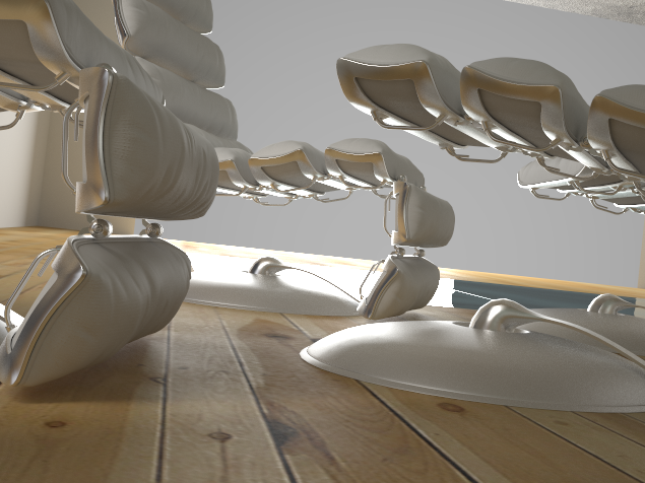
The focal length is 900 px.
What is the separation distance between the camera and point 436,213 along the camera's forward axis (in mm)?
1922

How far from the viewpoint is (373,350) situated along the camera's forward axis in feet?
3.85

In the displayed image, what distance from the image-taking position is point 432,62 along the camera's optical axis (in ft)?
3.58

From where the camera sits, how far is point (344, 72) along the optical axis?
1.13 meters

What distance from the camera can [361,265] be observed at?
19.8 feet

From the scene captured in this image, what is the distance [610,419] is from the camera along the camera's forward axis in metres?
1.01

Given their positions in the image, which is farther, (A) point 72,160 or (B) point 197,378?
(A) point 72,160

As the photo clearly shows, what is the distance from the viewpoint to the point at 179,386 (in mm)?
965

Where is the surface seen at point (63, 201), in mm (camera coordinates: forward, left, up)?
(7371, 2059, 323)

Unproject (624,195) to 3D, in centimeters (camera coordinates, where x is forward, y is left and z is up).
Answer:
(203, -70, 11)

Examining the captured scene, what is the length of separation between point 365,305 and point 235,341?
0.52m

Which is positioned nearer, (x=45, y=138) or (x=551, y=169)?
(x=551, y=169)

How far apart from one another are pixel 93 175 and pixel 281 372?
41 cm

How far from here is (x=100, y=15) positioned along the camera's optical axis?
7.38 metres

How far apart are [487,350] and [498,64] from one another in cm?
36

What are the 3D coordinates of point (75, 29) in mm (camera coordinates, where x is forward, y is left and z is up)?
(889, 238, 205)

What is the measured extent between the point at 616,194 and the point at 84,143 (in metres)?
1.51

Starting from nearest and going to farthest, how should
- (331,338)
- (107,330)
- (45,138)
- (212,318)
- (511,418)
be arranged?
(107,330) < (511,418) < (331,338) < (212,318) < (45,138)

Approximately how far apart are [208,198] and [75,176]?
645cm

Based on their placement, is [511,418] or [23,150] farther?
[23,150]

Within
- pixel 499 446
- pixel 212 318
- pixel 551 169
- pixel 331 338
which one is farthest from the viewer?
pixel 212 318

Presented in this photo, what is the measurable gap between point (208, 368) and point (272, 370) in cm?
8

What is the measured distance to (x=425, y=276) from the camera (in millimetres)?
2083
